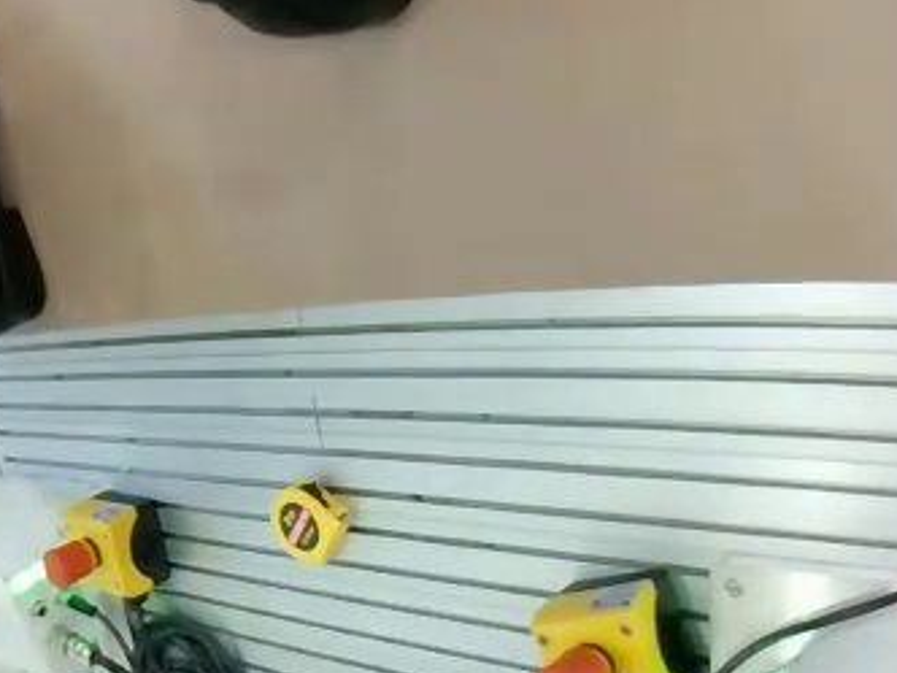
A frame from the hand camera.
1. Is the tape measure narrow enough for a parallel gripper with a 2.9 cm stroke? Format: JSON
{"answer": false}
2. Should the tape measure go left or right if it is to be horizontally centred in this photo? Format: JSON
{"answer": "right"}
